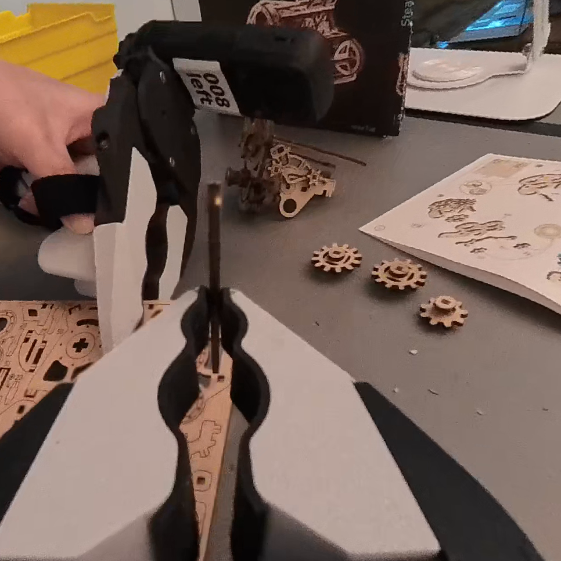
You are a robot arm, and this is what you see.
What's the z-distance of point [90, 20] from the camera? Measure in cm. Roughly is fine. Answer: 52 cm
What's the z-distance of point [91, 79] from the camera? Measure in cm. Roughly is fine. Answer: 55 cm
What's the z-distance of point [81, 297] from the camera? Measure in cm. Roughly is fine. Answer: 30 cm
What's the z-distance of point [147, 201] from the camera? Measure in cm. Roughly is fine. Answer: 23 cm
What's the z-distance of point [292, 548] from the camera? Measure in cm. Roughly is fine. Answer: 7 cm
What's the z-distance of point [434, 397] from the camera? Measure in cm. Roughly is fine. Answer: 22 cm
